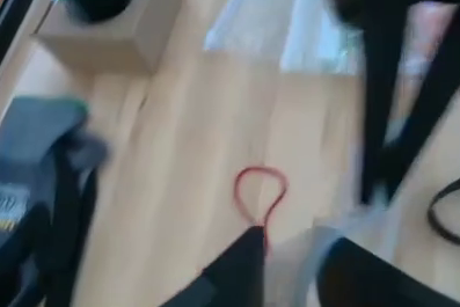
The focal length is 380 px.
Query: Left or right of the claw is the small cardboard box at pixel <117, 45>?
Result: left
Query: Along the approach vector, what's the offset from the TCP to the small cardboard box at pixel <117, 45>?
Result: around 26.1 centimeters
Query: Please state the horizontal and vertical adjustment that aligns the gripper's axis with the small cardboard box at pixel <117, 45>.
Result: 13.7 centimeters left; 5.5 centimeters up
